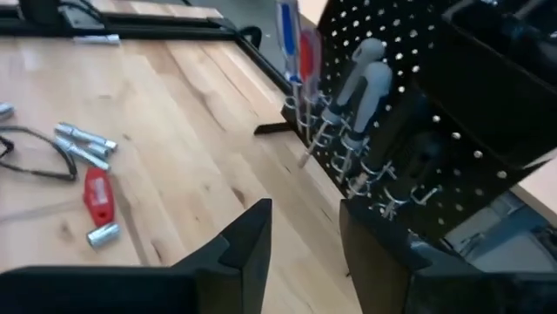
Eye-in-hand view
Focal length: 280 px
Fingertips to the peg board at (401, 22), what's the distance (cm)? Round it.

28 centimeters.

